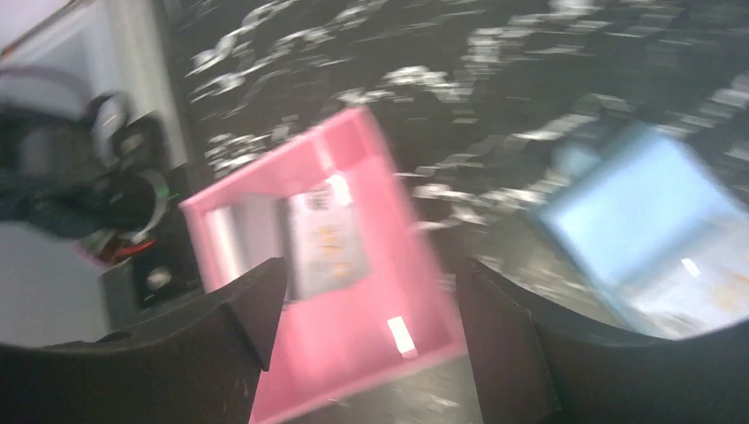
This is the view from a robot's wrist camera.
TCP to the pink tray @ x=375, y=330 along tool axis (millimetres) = 40
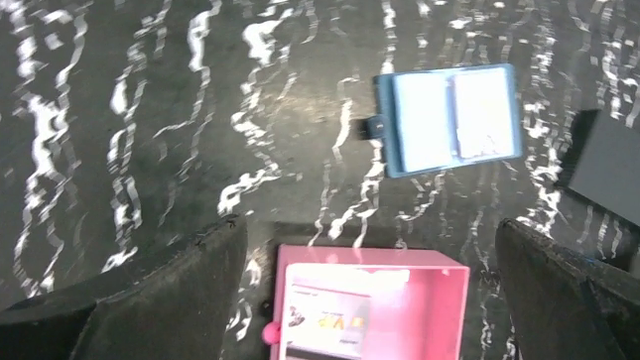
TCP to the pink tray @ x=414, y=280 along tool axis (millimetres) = 124
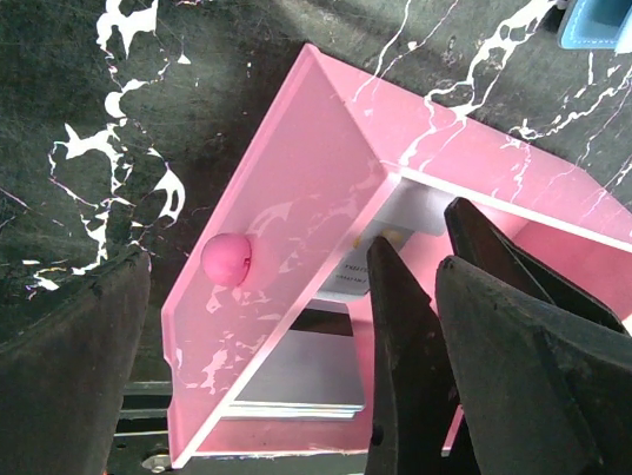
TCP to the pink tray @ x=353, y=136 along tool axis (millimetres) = 23
